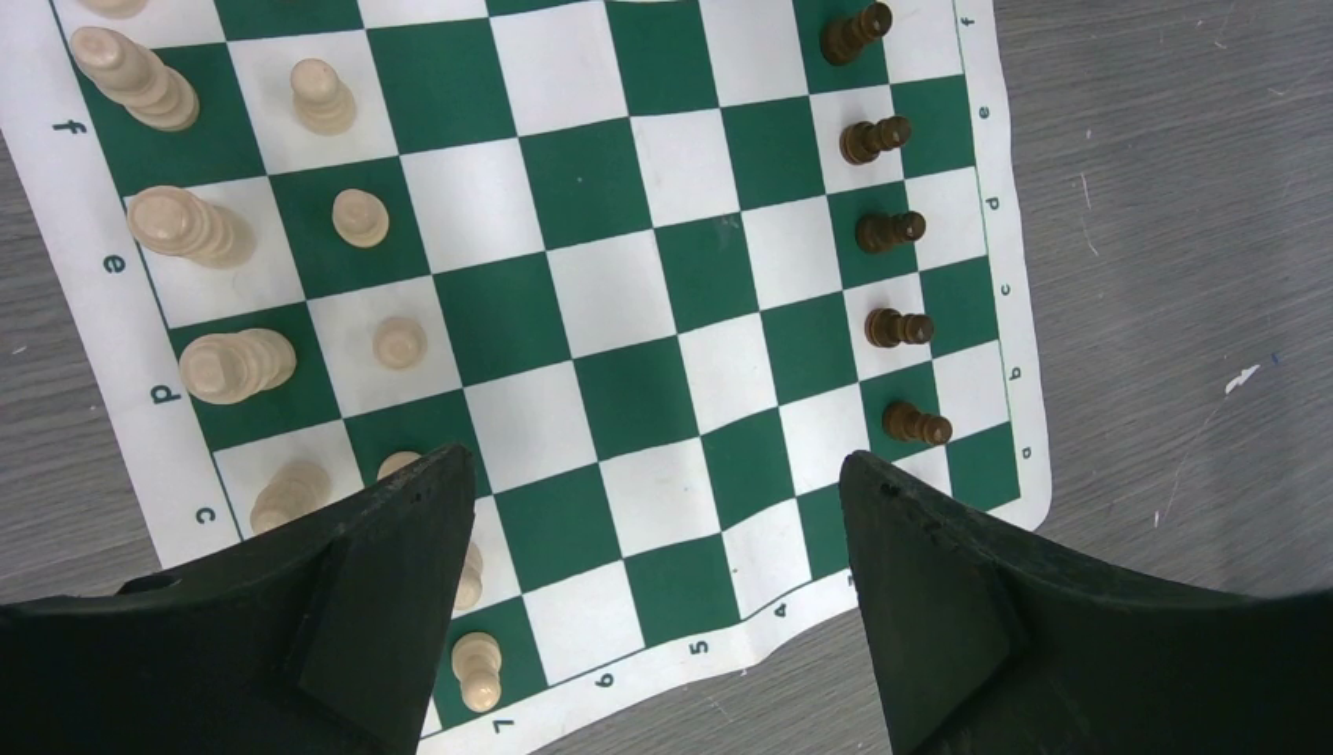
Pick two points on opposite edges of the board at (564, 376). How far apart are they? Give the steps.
Real size ~ 34.5 cm
Opposite edges: (96, 376), (1038, 376)
Apparent size = 1038 - 96 = 942 px
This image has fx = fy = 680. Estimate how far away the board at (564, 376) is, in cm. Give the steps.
Distance from the camera = focal length * real size / apparent size = 680 * 34.5 / 942 = 24.9 cm
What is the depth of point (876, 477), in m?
0.123
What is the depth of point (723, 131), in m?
0.241
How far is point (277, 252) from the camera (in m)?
0.198
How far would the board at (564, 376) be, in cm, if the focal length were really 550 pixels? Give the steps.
Distance from the camera = focal length * real size / apparent size = 550 * 34.5 / 942 = 20.1 cm
